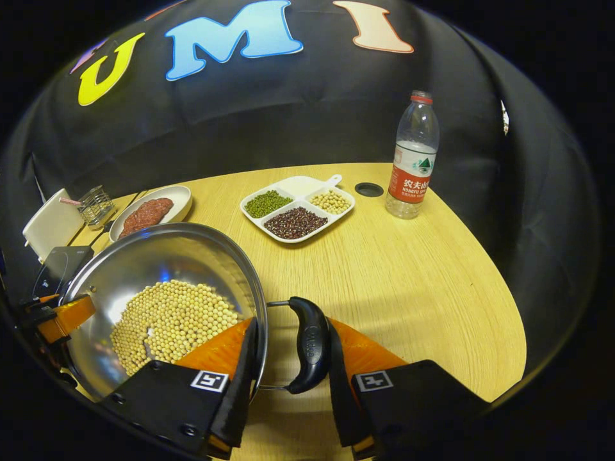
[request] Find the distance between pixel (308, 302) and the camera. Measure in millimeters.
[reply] 134 millimeters
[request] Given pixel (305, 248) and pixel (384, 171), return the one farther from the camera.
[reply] Pixel (384, 171)
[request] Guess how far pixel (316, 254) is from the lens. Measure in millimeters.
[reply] 268 millimeters
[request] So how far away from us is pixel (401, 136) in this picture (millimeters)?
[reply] 243 millimeters
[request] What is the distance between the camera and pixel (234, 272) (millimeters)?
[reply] 178 millimeters
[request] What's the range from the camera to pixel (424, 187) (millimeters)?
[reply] 274 millimeters
